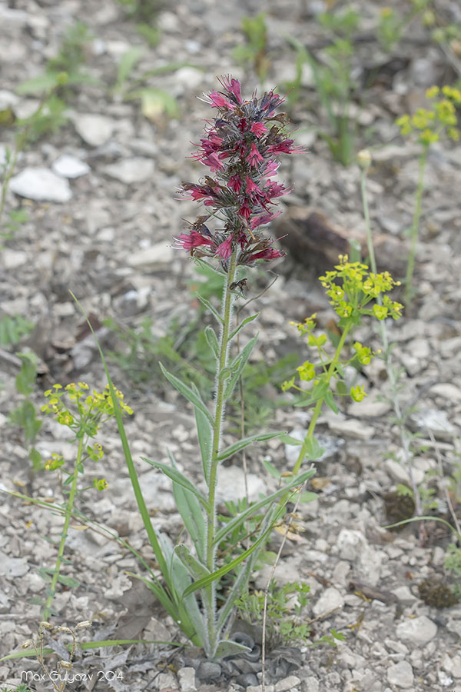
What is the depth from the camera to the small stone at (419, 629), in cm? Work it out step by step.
Edges: (395, 631), (437, 631)
Real span across the view: about 17.1 cm
Apparent span = 437 - 395 = 42 px
Focal length: about 690 px
Distance from the camera = focal length * real span / apparent span = 690 * 17.1 / 42 = 280.9 cm
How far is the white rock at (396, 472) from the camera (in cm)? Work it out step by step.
Edges: (386, 460), (408, 484)
Real span across the view: about 16.3 cm
Apparent span = sqrt((408 - 386)^2 + (484 - 460)^2) = 33 px
Distance from the camera = focal length * real span / apparent span = 690 * 16.3 / 33 = 340.8 cm
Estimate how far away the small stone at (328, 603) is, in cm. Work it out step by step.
Edges: (312, 613), (342, 596)
Real span across the view: about 14.5 cm
Apparent span = sqrt((342 - 312)^2 + (613 - 596)^2) = 34 px
Distance from the camera = focal length * real span / apparent span = 690 * 14.5 / 34 = 294.3 cm
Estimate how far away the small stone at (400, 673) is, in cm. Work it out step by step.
Edges: (402, 660), (402, 689)
Real span across the view: about 11.0 cm
Apparent span = 689 - 660 = 29 px
Distance from the camera = focal length * real span / apparent span = 690 * 11.0 / 29 = 261.7 cm
